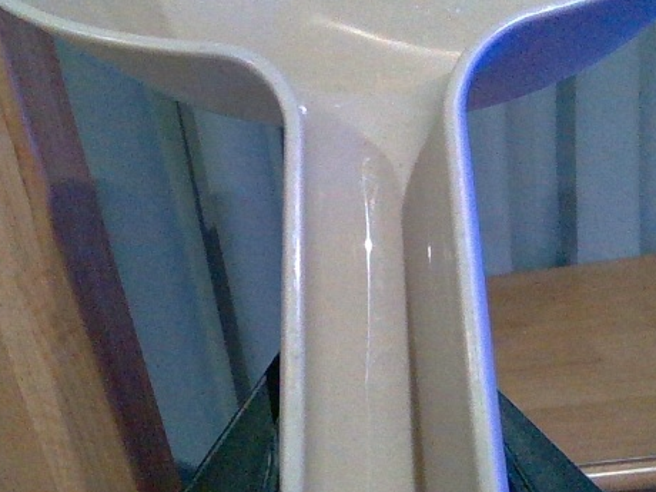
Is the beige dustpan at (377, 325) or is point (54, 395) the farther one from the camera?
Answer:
point (54, 395)
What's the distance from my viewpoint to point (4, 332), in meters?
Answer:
0.338 m
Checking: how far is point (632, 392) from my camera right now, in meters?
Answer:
0.532 m
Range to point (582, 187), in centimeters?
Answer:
79.0 cm
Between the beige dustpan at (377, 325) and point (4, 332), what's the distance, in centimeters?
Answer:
32.2 cm
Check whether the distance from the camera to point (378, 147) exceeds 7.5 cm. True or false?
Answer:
true
